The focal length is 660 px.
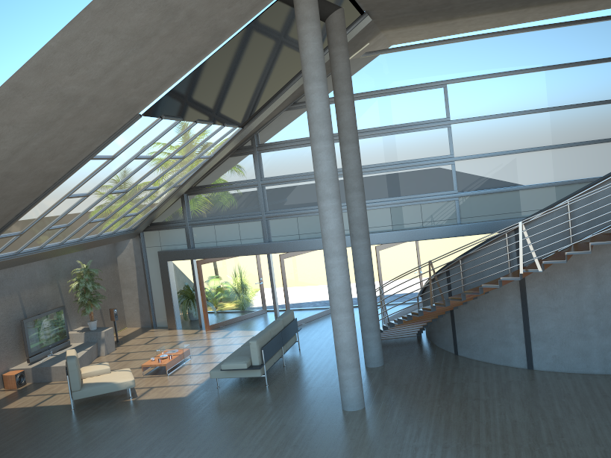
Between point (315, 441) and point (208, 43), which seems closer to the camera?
point (315, 441)

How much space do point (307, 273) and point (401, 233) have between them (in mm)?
2967

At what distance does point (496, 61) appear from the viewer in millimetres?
15867

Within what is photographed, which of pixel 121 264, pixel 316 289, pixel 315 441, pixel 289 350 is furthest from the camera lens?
pixel 121 264

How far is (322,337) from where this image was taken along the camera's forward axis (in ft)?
52.1

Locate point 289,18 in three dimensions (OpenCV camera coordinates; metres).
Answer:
(-0.28, -3.59, 11.31)

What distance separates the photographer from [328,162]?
10450 mm

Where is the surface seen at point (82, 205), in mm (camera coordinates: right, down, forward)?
(-4625, -487, 13660)

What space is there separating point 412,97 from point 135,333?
10135mm

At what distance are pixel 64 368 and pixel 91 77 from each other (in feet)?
26.7

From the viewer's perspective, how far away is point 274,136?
56.6 feet

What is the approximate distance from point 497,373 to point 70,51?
8.70 meters

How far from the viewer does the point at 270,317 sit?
62.3 feet

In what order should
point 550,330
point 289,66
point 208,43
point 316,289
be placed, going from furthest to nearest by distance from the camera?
1. point 316,289
2. point 289,66
3. point 550,330
4. point 208,43

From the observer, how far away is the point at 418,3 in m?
13.7

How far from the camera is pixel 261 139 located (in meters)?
17.4

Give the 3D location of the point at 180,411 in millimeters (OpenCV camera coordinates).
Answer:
(-2234, 3251, 11738)

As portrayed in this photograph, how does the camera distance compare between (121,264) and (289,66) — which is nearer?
(289,66)

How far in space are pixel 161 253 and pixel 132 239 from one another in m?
1.35

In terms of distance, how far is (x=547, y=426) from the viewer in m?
9.28

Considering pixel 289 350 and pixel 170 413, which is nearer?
pixel 170 413

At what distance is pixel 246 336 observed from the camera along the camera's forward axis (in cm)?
1691

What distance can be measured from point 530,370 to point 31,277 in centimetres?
1156
